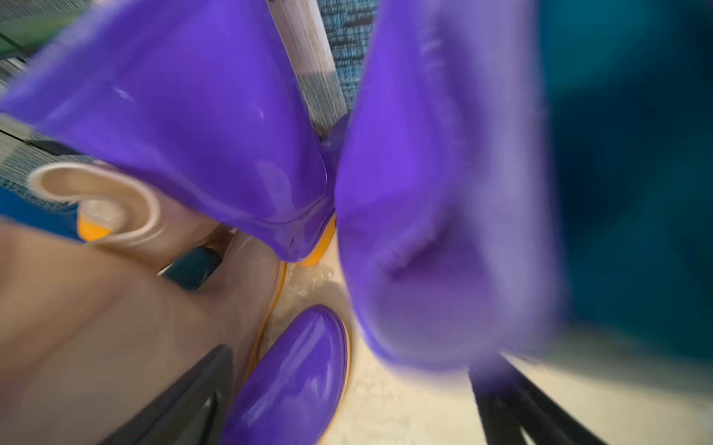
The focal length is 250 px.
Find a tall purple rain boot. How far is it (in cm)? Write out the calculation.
Pixel: (283, 410)
Edge pixels: (257, 365), (333, 415)
Size in the image = √((333 − 257)² + (415 − 365)²) = 91 px
Actual size ≈ 8.9 cm
Depth = focal length × actual size ÷ size in the image = 250 × 8.9 ÷ 91 = 24.5 cm
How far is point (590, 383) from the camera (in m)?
0.23
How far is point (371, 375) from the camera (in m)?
0.27
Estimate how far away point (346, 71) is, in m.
0.35
